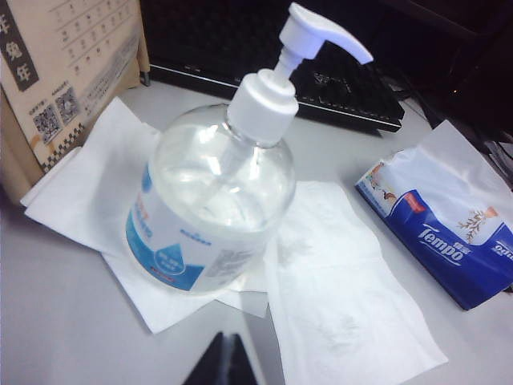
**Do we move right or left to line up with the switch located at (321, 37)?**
From what I can see, right.

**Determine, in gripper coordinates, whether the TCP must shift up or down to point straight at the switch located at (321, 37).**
In the tool frame, the vertical direction toward the switch located at (321, 37) is up.

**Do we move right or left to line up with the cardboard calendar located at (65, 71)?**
From what I can see, left.

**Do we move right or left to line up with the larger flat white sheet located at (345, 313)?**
From what I can see, right.

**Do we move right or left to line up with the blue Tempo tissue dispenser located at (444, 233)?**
From what I can see, right.

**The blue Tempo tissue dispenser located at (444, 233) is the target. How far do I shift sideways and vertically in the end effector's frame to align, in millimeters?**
It's 173 millimeters right and 116 millimeters down in the gripper's frame.

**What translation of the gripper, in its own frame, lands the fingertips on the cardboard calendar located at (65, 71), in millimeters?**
In gripper coordinates, the offset from the fingertips to the cardboard calendar located at (65, 71) is 110 millimeters left, 37 millimeters up and 160 millimeters forward.

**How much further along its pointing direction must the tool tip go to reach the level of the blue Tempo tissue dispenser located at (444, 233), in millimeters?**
213 millimeters in the pointing direction.

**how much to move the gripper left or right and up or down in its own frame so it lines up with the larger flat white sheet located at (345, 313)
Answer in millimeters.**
The sideways and vertical offset from the gripper's axis to the larger flat white sheet located at (345, 313) is 69 millimeters right and 131 millimeters down.

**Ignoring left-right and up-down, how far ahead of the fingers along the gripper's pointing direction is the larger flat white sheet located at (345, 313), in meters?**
I'd say 0.131 meters.

